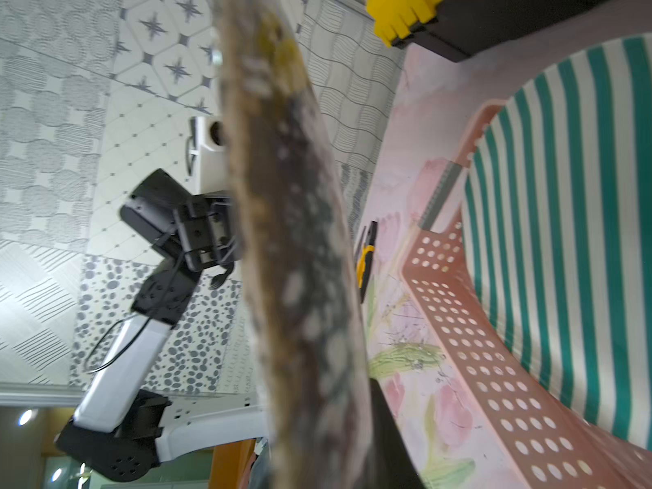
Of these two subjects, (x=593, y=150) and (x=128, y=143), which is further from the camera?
(x=128, y=143)

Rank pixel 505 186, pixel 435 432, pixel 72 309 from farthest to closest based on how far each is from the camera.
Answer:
pixel 72 309 → pixel 435 432 → pixel 505 186

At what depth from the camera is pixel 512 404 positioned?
0.754 ft

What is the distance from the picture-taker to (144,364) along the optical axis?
1.274 ft

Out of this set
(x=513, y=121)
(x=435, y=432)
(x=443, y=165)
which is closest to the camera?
(x=513, y=121)

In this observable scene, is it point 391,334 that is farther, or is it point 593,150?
point 391,334

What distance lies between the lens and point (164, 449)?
43.2cm

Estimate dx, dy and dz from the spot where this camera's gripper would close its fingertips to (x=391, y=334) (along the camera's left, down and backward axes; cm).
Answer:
(-11.7, 10.4, -40.3)

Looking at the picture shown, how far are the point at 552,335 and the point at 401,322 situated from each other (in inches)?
10.14

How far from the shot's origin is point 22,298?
2.042 ft

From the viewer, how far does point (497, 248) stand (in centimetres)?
27.9

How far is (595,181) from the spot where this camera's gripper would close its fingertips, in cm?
21.5

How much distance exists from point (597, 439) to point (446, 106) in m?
0.44

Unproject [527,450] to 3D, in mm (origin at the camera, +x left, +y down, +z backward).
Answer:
(-148, 141, -197)

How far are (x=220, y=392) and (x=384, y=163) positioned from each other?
2.393ft

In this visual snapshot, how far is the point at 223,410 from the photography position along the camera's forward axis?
0.47m

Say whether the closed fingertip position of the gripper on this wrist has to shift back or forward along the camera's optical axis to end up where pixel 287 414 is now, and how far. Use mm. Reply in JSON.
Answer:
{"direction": "back", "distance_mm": 43}

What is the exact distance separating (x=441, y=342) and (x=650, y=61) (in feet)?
0.77

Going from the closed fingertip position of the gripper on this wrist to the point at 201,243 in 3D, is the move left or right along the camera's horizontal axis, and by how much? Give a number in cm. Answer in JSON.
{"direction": "left", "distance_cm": 13.0}

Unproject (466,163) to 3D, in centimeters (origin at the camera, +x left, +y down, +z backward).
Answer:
(-15.6, -8.4, -29.5)

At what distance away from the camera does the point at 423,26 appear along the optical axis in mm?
333

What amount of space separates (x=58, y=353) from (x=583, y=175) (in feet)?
3.20

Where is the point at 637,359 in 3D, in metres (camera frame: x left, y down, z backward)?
(-0.204, 0.070, -0.172)

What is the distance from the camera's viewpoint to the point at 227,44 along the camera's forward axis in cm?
6.0

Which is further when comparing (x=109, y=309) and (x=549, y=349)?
(x=109, y=309)

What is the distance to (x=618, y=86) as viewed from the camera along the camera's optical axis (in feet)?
0.51

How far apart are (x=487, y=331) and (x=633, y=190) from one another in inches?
7.40
